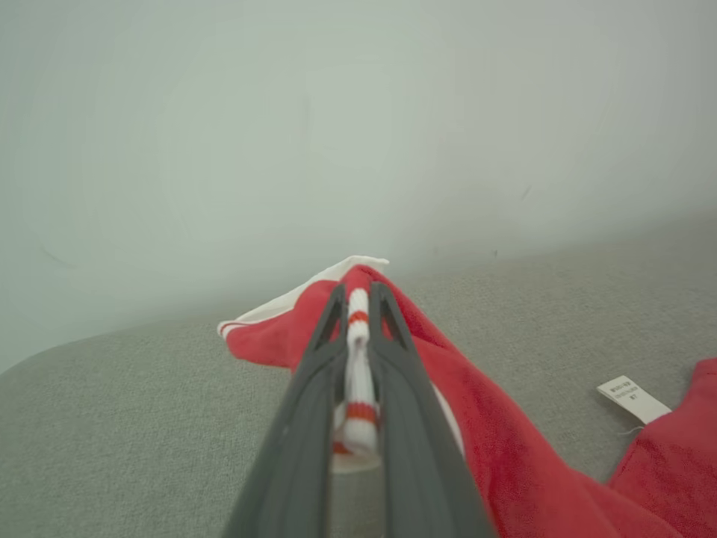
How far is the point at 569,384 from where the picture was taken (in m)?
0.23

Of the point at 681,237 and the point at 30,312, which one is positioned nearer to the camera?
the point at 681,237

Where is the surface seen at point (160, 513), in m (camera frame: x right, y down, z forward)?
(-0.110, 0.136, 0.190)

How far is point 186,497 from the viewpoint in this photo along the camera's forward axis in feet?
0.64

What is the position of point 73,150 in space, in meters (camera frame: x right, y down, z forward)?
(-0.287, -0.120, 0.359)

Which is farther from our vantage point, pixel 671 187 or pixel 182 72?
pixel 671 187

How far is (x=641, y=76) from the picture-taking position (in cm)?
42.3

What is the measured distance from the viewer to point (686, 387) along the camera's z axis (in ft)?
0.75

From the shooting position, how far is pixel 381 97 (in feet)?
1.27

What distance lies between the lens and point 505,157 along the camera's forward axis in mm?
448

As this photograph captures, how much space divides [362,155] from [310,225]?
10.4 centimetres

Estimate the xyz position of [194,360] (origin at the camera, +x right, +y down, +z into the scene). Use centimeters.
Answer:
(-13.0, 7.3, 28.5)

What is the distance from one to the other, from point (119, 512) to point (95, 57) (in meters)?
0.37

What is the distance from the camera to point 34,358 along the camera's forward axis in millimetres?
317

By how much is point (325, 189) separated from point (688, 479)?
38.4 cm

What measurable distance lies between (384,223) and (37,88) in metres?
0.38

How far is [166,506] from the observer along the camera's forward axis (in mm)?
194

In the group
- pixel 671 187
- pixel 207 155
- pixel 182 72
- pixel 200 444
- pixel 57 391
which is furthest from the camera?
pixel 671 187

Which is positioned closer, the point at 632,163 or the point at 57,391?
the point at 57,391

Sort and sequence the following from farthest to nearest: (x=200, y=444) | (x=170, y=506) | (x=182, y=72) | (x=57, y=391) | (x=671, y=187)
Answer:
(x=671, y=187)
(x=182, y=72)
(x=57, y=391)
(x=200, y=444)
(x=170, y=506)

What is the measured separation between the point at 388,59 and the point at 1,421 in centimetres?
45.7

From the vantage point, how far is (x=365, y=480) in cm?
19.3

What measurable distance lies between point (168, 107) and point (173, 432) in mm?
300
